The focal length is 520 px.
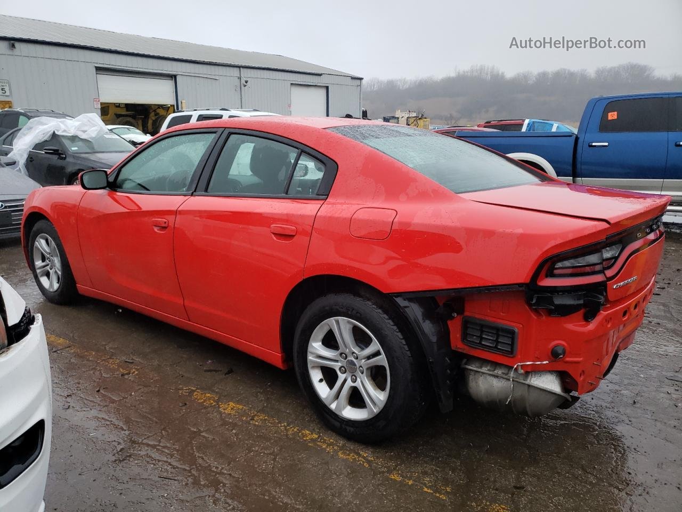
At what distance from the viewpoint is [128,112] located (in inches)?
972

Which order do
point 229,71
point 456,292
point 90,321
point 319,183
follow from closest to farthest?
point 456,292 < point 319,183 < point 90,321 < point 229,71

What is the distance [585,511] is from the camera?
2.12 meters

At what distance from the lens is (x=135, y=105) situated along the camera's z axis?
24750 millimetres

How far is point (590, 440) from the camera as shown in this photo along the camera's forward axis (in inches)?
103

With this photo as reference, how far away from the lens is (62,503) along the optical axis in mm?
2176

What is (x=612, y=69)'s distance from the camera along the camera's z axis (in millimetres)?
53000

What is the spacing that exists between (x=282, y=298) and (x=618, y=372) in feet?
7.37

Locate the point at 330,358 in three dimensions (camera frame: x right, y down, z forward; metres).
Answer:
(-0.05, 0.50, 2.59)

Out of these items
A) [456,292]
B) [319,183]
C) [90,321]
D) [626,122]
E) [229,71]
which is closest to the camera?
[456,292]

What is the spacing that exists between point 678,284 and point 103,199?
17.3 ft

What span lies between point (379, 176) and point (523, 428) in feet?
4.96

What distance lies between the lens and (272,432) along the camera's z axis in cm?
269

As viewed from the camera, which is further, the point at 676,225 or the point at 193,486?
the point at 676,225

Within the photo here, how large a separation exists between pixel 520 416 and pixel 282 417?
1294 mm

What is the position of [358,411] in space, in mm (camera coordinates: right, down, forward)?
(88, 762, 2568)

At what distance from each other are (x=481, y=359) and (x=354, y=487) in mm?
783

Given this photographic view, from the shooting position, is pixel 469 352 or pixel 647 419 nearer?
pixel 469 352

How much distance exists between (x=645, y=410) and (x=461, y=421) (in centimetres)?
103

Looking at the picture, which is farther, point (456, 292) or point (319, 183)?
point (319, 183)

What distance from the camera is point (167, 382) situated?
3197 millimetres

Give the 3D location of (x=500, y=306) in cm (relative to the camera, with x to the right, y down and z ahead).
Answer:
(64, 20, 210)

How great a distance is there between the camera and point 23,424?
1.58 m
